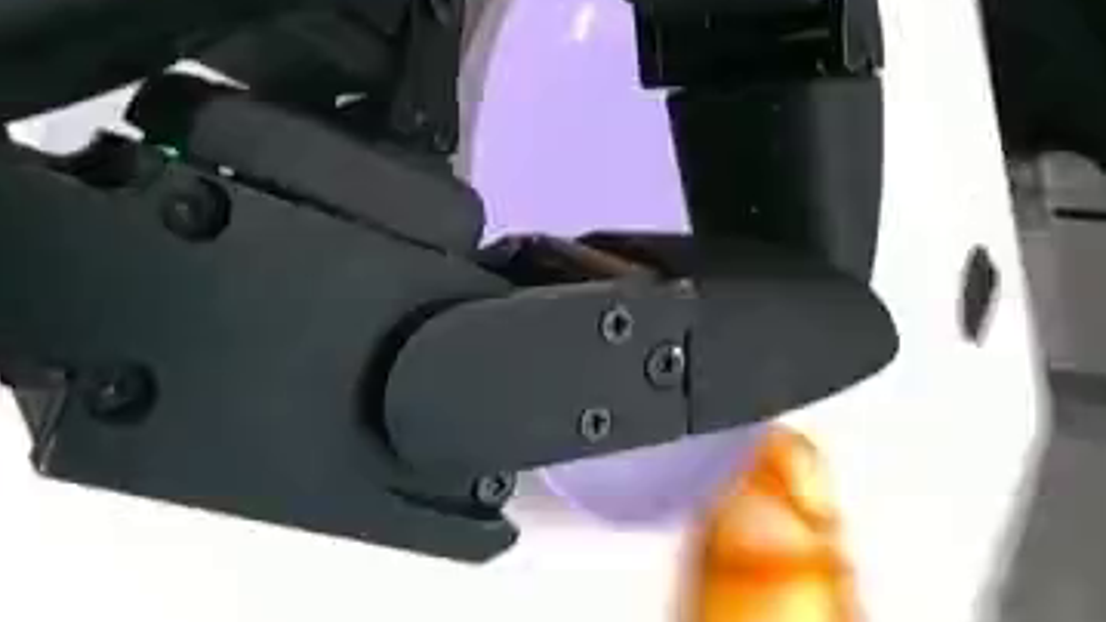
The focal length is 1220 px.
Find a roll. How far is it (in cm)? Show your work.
Pixel: (768, 589)
Edges: (687, 586), (849, 563)
Size in pixels = √((849 - 687)² + (586 - 563)²) = 164 px
Real size ≈ 6.1 cm
Depth = focal length · real size / size in pixels = 1220 · 6.1 / 164 = 45.4 cm
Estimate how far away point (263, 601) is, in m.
0.270
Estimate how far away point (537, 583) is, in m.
0.357
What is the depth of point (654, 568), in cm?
41.6
